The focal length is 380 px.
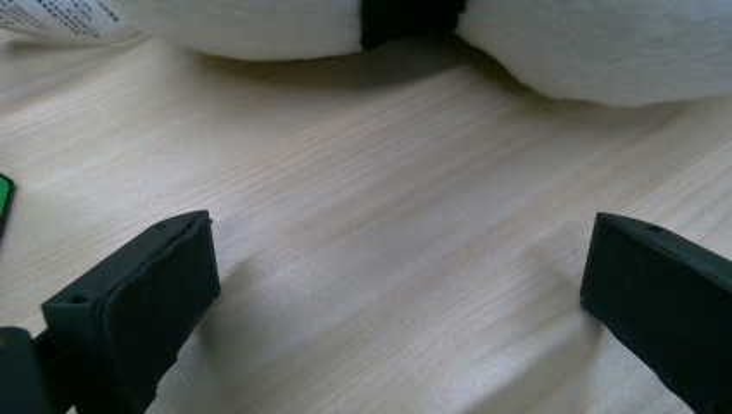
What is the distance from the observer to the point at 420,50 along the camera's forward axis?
0.137m

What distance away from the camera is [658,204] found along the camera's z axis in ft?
0.360

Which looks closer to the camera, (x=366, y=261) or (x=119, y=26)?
(x=366, y=261)

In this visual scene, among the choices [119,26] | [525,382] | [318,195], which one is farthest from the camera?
[119,26]

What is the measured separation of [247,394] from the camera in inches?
3.44

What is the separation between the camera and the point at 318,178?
0.113m

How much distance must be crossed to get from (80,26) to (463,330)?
160 mm

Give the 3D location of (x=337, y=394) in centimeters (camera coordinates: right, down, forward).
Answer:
(-0.6, 4.4, 8.7)

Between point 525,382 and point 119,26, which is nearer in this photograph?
point 525,382

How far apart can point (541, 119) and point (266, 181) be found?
0.298 feet

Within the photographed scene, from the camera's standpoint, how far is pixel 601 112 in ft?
0.407

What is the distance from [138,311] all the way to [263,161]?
0.063 meters

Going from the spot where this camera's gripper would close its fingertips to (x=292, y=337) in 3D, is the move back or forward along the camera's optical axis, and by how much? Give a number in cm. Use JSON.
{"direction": "back", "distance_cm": 1.9}

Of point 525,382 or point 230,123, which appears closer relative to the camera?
point 525,382

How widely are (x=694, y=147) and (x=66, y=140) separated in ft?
0.660

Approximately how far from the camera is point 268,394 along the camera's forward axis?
87mm

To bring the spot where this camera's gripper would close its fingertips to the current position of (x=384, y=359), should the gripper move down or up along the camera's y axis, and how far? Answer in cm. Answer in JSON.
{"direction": "down", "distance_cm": 3.1}

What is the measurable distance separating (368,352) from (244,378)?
0.099 ft

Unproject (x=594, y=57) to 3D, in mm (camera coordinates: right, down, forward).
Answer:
(54, -35, 87)

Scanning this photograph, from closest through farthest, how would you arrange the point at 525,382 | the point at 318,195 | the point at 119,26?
1. the point at 525,382
2. the point at 318,195
3. the point at 119,26

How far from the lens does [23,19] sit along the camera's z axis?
0.409ft

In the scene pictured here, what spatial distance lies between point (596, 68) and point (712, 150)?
0.063 m

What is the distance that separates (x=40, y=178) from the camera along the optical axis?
113 mm

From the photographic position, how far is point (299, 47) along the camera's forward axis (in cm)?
10.7

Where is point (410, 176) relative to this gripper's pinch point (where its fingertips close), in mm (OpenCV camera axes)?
(3, -16, 1)

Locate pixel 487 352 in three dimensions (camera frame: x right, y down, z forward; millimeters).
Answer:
(30, 36, 92)

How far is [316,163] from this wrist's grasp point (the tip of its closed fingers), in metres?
0.032
